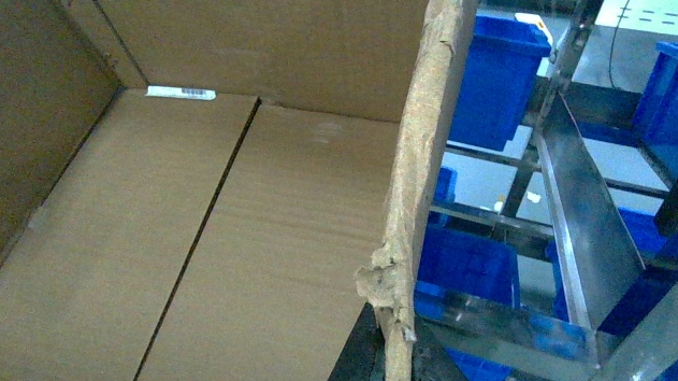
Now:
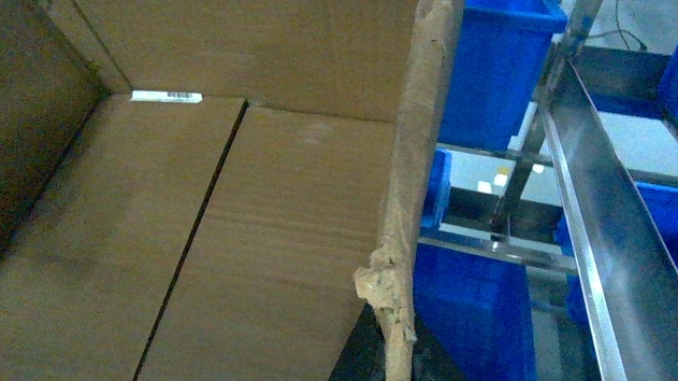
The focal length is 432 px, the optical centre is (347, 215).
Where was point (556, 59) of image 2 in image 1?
[548, 91]
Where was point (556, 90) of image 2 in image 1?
[548, 117]
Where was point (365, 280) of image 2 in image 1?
moved
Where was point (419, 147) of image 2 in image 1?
moved
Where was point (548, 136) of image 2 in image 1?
[539, 151]
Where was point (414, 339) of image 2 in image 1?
on the gripper
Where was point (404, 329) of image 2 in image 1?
on the gripper
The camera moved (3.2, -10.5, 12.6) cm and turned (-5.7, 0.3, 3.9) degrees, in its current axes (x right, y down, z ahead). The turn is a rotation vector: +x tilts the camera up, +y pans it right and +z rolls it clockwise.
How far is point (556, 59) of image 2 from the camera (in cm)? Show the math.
In image 1: (548, 91)
Lens distortion: small
With the camera's turn undone = (548, 91) rotated by (5.7, -0.3, -3.9) degrees = (542, 29)
Parallax in y = 29 − 59 = -30 px
Pixels from centre = 29 − 215 = -186 px
Depth = (focal length × move down − pixels from centre × move ahead) / parallax = (432 × (-10.5) − (-186) × 12.6) / (-30) = (-4536 − (-2343.6)) / (-30) = -2192.4 / (-30) = 73.1 cm
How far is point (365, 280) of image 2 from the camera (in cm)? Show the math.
In image 1: it moved, so can't triangulate
Depth ≈ 8.0 cm
